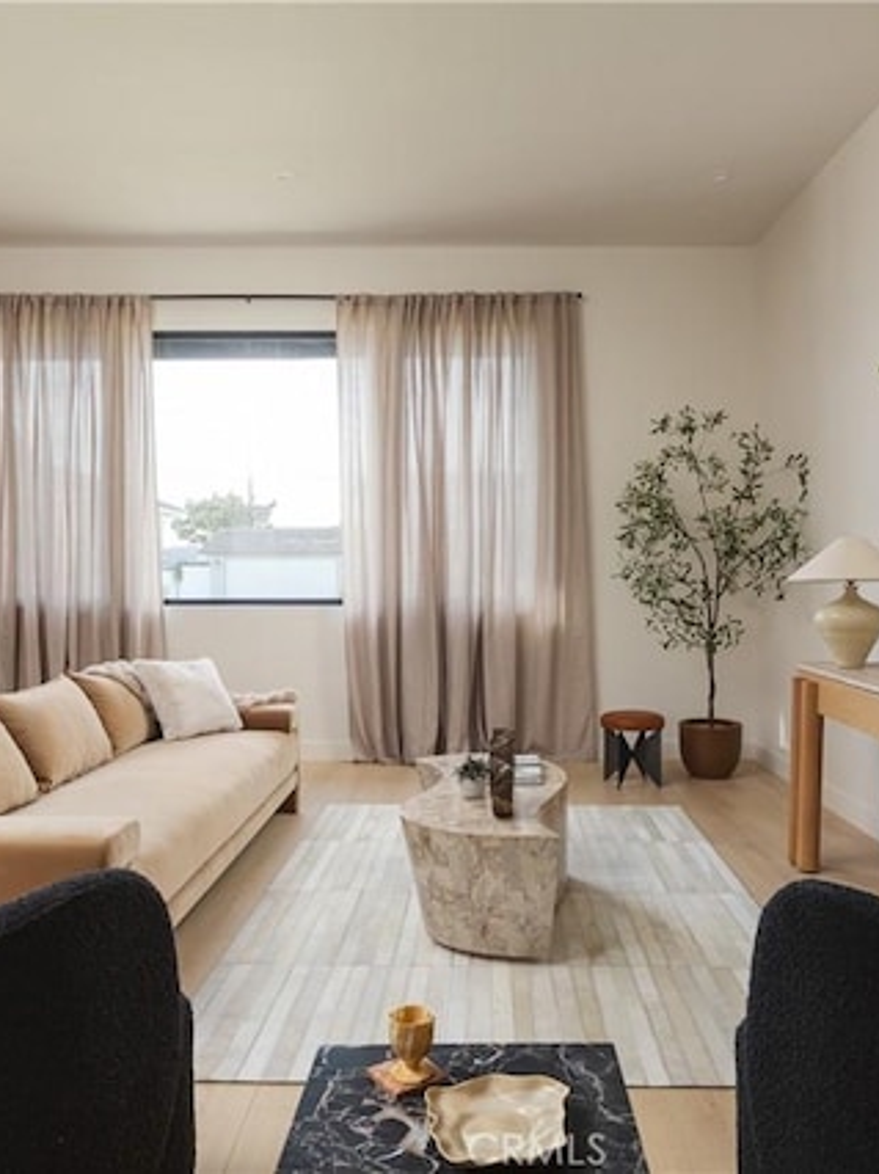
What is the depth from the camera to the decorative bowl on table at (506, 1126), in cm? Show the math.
Opposite edges: (425, 1122), (566, 1116)
Real span parallel to the image plane: about 21.4 cm
Span in pixels = sqrt((566 - 425)^2 + (1122 - 1116)^2) = 141 px
Focal length: about 940 px
Distance from the camera = focal length * real span / span in pixels = 940 * 21.4 / 141 = 142.7 cm
